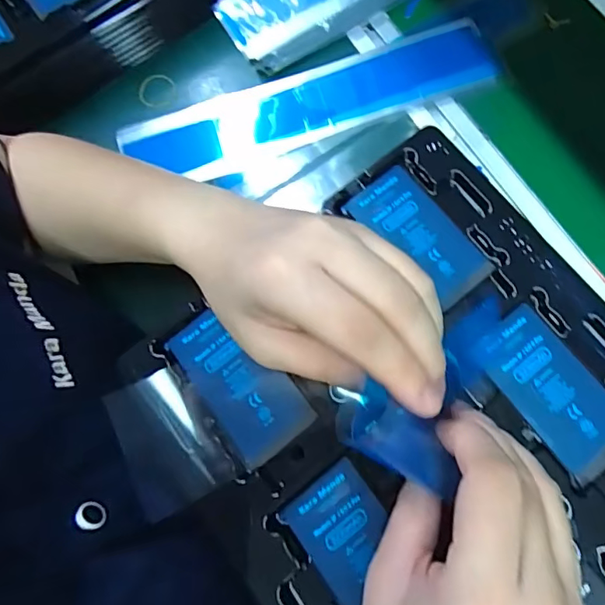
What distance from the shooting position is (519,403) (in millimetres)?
248

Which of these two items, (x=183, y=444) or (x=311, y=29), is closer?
(x=183, y=444)

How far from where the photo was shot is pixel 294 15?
0.397 m

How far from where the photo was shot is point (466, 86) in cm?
37.9

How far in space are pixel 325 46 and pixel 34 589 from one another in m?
0.398

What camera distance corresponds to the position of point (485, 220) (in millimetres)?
259

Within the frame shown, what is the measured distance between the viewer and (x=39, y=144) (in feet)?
1.178

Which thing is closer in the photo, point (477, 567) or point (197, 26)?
point (477, 567)

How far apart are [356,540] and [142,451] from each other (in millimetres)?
114

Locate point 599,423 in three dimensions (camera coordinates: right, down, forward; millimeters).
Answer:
(152, 61, 237)

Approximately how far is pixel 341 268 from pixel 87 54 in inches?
14.22

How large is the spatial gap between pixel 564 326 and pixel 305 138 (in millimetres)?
261

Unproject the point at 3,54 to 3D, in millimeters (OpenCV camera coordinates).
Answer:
(-235, -202, 419)

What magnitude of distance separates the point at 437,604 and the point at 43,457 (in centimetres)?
16.9

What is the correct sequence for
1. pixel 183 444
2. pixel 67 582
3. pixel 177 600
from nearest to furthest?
pixel 67 582 → pixel 177 600 → pixel 183 444

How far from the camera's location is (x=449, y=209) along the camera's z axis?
27.5 centimetres

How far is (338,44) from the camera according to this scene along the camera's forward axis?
1.349 ft

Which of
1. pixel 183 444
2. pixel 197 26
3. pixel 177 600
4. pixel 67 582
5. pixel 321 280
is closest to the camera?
pixel 321 280

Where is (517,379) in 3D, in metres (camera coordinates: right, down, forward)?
(0.114, 0.040, 0.250)

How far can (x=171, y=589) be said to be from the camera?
0.247m

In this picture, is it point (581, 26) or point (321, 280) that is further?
point (581, 26)

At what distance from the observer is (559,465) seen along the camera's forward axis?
24.1 centimetres

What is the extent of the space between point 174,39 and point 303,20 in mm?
121
